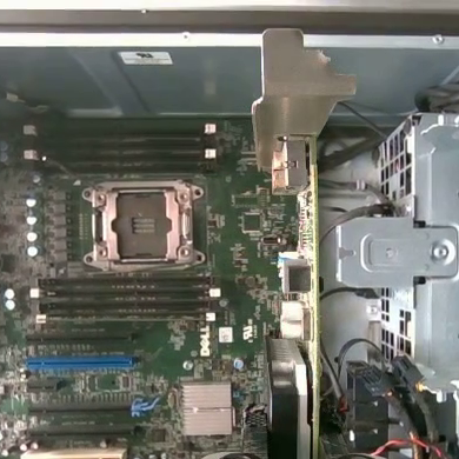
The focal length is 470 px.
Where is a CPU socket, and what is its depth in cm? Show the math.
Location: (142, 220)
Edges: (94, 227), (192, 225)
Apparent span = √((192 − 94)² + (227 − 225)²) = 98 px
True span ≈ 8.4 cm
Depth = focal length × true span / apparent span = 470 × 8.4 / 98 = 40.3 cm
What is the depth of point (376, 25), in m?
0.249
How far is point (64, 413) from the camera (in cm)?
39.9
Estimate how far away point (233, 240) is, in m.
0.399
